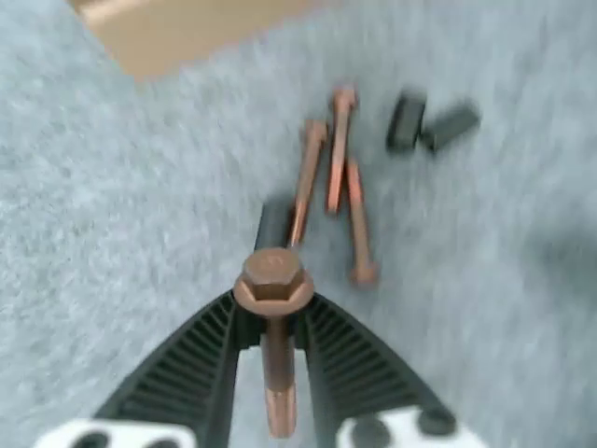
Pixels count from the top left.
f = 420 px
The copper bolt at (x=272, y=280) has a depth from the camera of 10 centimetres.
The camera's distance to the surface at (x=496, y=128) comes out to 27 centimetres.
The surface at (x=100, y=131) sits 27 centimetres from the camera.
